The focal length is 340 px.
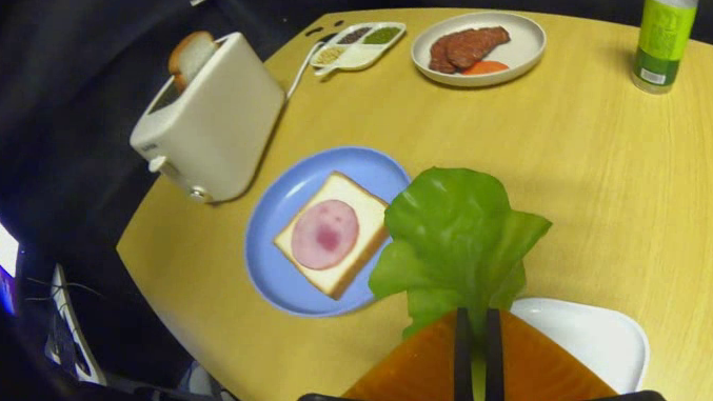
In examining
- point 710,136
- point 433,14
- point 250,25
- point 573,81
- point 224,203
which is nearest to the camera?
point 710,136

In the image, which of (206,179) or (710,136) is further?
(206,179)

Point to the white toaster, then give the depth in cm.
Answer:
(214, 115), 39.9 cm

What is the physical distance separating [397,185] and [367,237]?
0.233 feet

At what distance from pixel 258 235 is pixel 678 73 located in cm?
59.6

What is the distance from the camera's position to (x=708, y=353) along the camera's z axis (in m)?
0.14

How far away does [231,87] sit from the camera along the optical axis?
0.42 meters

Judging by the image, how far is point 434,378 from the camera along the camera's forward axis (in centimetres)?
9.4

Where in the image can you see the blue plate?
(274,273)

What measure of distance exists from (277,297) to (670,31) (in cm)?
52.4

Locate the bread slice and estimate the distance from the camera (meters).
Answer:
(349, 209), 0.329 meters

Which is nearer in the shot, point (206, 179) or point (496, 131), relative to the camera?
point (496, 131)

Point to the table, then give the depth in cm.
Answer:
[695, 209], 20.3 cm

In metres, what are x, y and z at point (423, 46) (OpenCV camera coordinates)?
(0.089, -0.276, 0.488)

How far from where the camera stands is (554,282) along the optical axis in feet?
0.81

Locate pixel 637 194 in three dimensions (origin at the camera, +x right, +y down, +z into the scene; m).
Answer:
(0.258, -0.003, 0.244)

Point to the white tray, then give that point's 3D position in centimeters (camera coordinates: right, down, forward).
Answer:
(607, 341), at (18.0, 13.4, 19.5)

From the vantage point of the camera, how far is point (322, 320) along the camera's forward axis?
0.32 m

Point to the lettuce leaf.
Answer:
(456,239)

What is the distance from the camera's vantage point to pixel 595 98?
1.059 feet

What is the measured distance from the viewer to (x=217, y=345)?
1.201 feet

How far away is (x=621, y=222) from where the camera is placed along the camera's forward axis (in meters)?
0.24

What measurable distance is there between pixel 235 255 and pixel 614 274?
418mm
